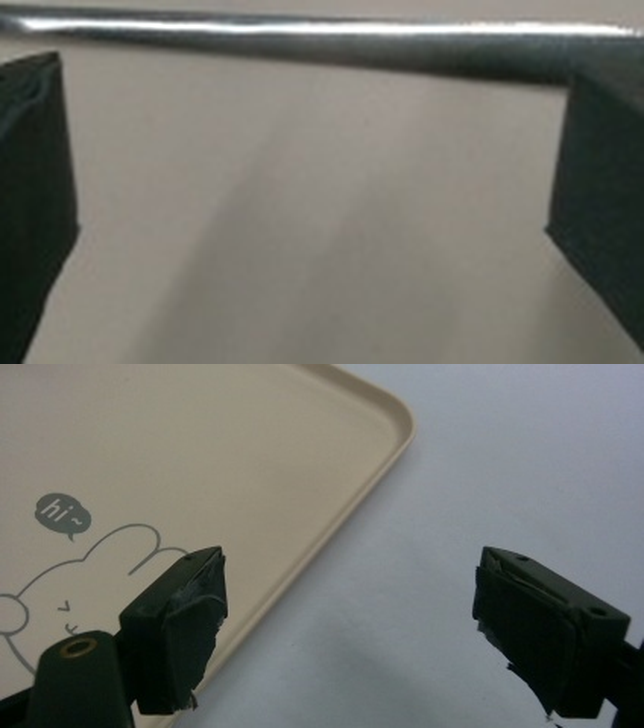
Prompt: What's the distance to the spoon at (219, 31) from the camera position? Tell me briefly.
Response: 14.6 cm or so.

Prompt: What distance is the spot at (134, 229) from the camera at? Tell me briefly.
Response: Somewhere near 13.9 cm.

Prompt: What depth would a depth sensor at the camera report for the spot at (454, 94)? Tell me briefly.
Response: 14.1 cm, roughly.

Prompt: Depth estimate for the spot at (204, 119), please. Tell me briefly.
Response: It's 14.3 cm away.

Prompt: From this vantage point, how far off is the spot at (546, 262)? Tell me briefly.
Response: Close to 13.2 cm.

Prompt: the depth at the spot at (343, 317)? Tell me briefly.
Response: It's 13.2 cm away.

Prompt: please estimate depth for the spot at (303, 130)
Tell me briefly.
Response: The camera is 14.1 cm from the spot at (303, 130).

